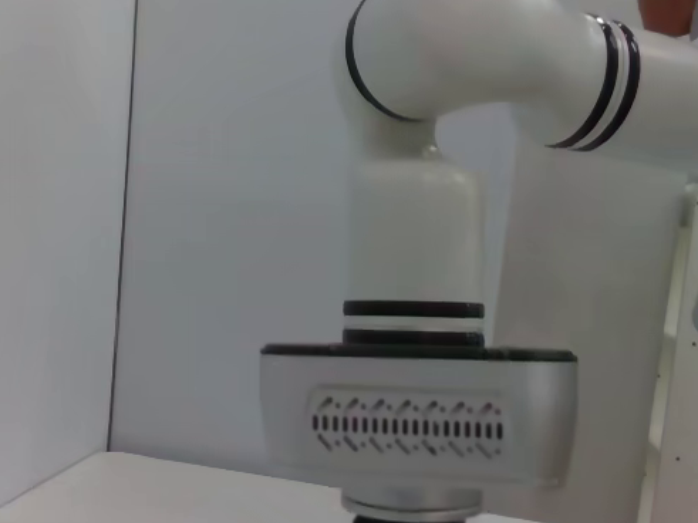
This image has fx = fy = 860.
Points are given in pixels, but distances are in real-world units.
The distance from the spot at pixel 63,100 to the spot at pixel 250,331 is 0.284 metres.
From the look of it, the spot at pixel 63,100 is 0.741 metres from the camera.
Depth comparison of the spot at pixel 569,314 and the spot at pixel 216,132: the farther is the spot at pixel 569,314.
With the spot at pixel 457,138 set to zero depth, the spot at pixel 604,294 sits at 0.953 metres.
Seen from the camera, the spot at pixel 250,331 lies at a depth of 0.866 metres.
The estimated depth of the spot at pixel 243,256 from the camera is 0.863 metres.
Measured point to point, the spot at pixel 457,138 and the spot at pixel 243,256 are 0.238 metres apart.
